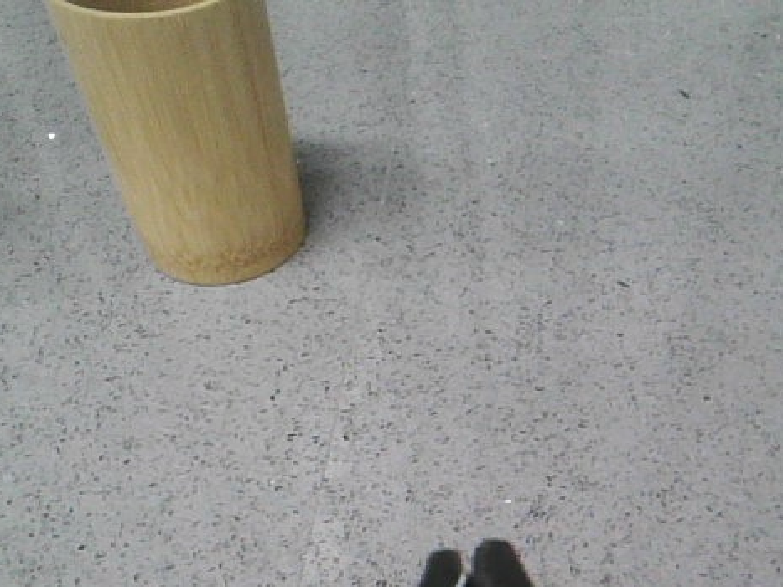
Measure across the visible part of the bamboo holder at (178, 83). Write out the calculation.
Real size ≈ 7.4 cm
Edge pixels: (105, 148), (286, 112)
Size in the image = √((286 - 105)² + (148 - 112)²) = 185 px
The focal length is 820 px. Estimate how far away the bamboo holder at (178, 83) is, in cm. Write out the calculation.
Distance = focal length · real size / size in the image = 820 · 7.4 / 185 = 32.8 cm
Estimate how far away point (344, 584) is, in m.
0.285
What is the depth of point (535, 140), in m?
0.462
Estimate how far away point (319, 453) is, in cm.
32.1
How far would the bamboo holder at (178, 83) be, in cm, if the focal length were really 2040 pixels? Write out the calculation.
Distance = focal length · real size / size in the image = 2040 · 7.4 / 185 = 81.6 cm
